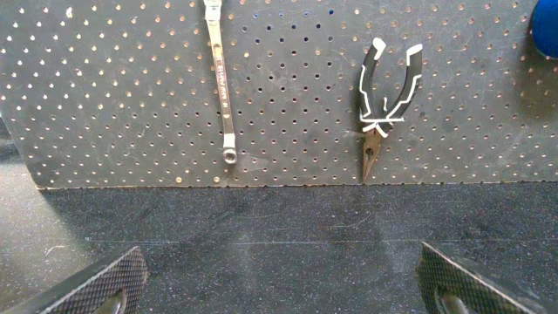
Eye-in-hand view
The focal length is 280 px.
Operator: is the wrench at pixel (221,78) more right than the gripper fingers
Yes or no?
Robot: no
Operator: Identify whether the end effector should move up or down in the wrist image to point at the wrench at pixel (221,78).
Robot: up
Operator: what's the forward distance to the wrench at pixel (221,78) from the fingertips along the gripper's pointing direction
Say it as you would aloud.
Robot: twenty-four centimetres
